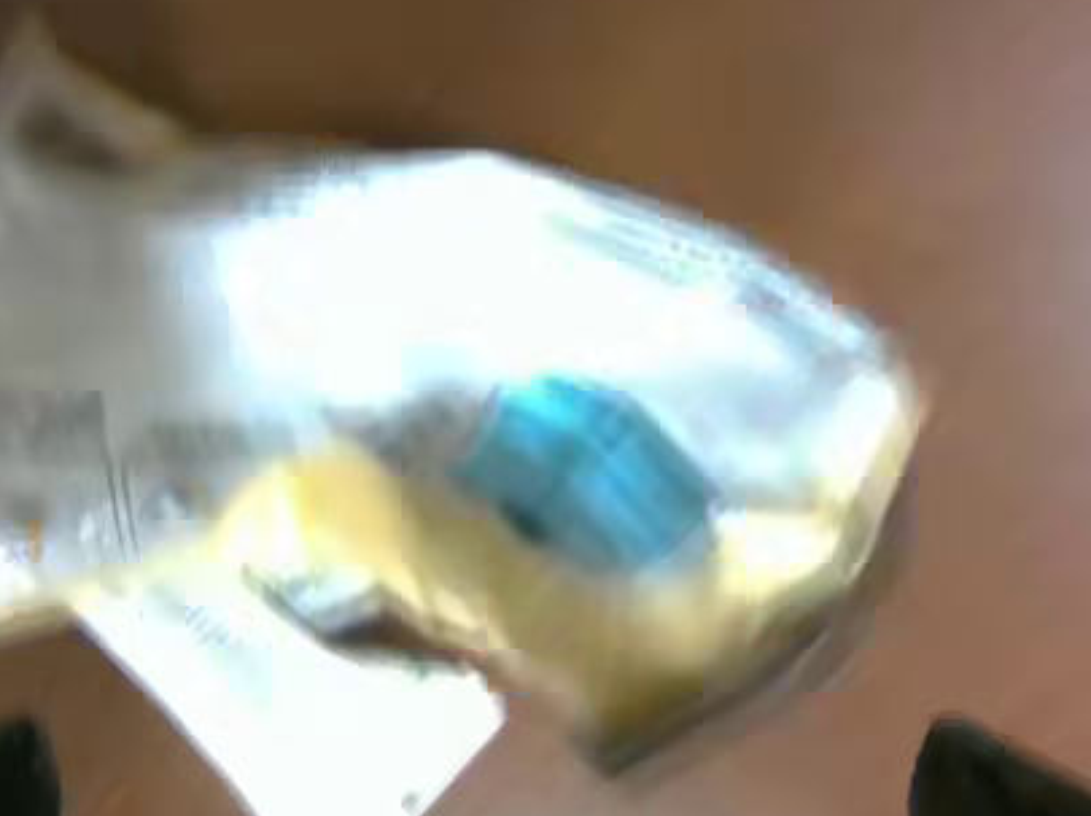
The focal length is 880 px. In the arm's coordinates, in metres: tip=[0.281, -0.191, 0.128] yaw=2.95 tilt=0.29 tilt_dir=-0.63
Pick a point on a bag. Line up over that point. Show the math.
Bag: at (381, 472)
Going straight down, the gripper lands at: (595, 490)
Error right in the image ≈ -0.042 m
Error up in the image ≈ 0.003 m
Image right, in the arm's axes = (cos(yaw), sin(yaw)) = (cos(2.95), sin(2.95)) = (-0.982, 0.190)
Image up, in the arm's axes = (-sin(yaw), cos(yaw)) = (-0.190, -0.982)
Move = error right × image right + error up × image up = -0.042 × (-0.982, 0.190) + 0.003 × (-0.190, -0.982) = (0.041, -0.011) m
New position = tip + move = (0.281, -0.191) + (0.041, -0.011) = (0.322, -0.202) m
Distance to move = √(0.041² + (-0.011)²) = 0.042 m
Lined up to begin with (within 0.02 m)? 0.042 ≥ 0.02, so no
